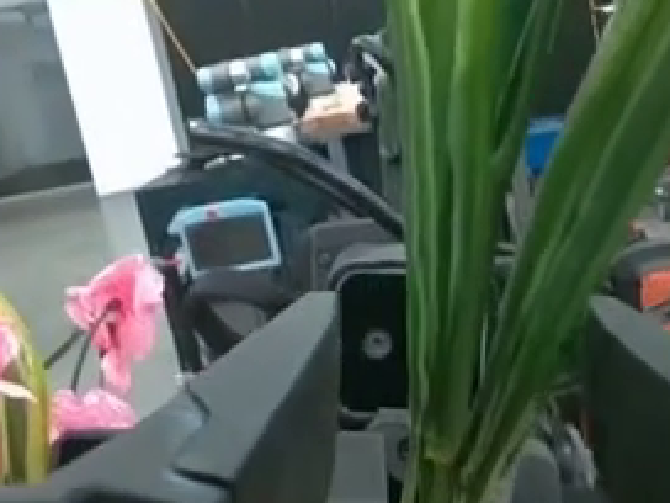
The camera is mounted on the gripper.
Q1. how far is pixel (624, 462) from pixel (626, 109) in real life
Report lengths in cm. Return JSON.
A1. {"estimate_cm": 4.0}

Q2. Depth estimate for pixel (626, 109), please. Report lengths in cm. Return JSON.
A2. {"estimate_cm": 8.8}

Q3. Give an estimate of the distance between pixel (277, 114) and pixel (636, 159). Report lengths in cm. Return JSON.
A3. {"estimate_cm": 254.9}

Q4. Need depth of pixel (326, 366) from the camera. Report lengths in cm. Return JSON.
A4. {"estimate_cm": 9.0}

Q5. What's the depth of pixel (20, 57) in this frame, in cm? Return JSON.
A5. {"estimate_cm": 469.8}

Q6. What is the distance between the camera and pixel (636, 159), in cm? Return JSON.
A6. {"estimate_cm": 9.0}

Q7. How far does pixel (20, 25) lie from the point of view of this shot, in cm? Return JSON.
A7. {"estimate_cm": 465.9}

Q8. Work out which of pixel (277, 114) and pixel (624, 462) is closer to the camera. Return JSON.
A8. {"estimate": "pixel (624, 462)"}

